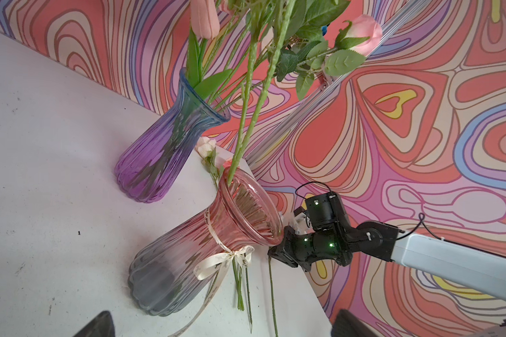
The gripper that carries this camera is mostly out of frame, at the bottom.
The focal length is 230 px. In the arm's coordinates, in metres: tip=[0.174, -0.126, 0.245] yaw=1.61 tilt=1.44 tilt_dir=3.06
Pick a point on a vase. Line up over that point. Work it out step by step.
Vase: pixel (151, 162)
Going straight down, the gripper lands: below the image
Error right in the image ~ -0.023 m
Error up in the image ~ 0.295 m
Image right, in the arm's axes = (cos(yaw), sin(yaw)) = (cos(1.61), sin(1.61)) = (-0.039, 0.999)
Image up, in the arm's axes = (-sin(yaw), cos(yaw)) = (-0.999, -0.039)
Move = error right * image right + error up * image up = -0.023 * (-0.039, 0.999) + 0.295 * (-0.999, -0.039) = (-0.294, -0.034) m
Target = tip + move = (0.174, -0.126) + (-0.294, -0.034) = (-0.120, -0.160) m
Distance to move = sqrt((-0.294)**2 + (-0.034)**2) = 0.296 m
Lined up already (within 0.02 m)? 0.296 >= 0.02, so no
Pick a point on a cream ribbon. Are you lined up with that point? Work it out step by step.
Cream ribbon: pixel (215, 263)
Going straight down, the gripper lands: below the image
Error right in the image ~ 0.071 m
Error up in the image ~ 0.113 m
Image right, in the arm's axes = (cos(yaw), sin(yaw)) = (cos(1.61), sin(1.61)) = (-0.039, 0.999)
Image up, in the arm's axes = (-sin(yaw), cos(yaw)) = (-0.999, -0.039)
Move = error right * image right + error up * image up = 0.071 * (-0.039, 0.999) + 0.113 * (-0.999, -0.039) = (-0.116, 0.067) m
Target = tip + move = (0.174, -0.126) + (-0.116, 0.067) = (0.058, -0.059) m
Distance to move = sqrt((-0.116)**2 + 0.067**2) = 0.134 m
Lined up (within 0.02 m)? 0.134 >= 0.02, so no
